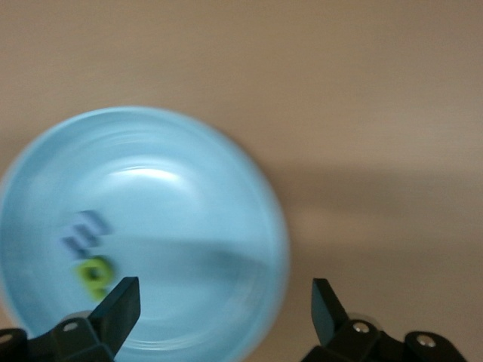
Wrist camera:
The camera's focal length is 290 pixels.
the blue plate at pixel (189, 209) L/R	left
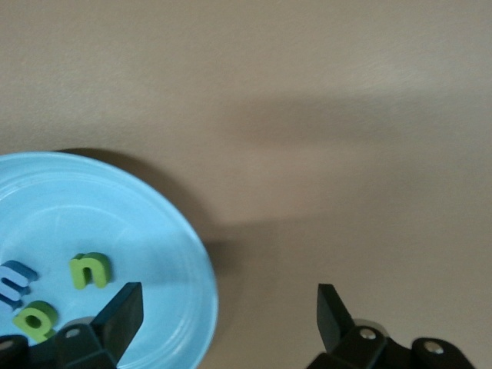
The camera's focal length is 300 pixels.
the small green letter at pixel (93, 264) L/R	left
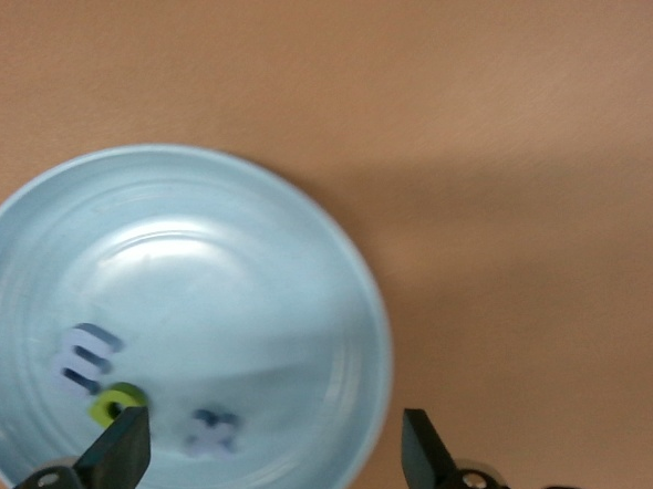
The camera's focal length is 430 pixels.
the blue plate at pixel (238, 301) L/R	left
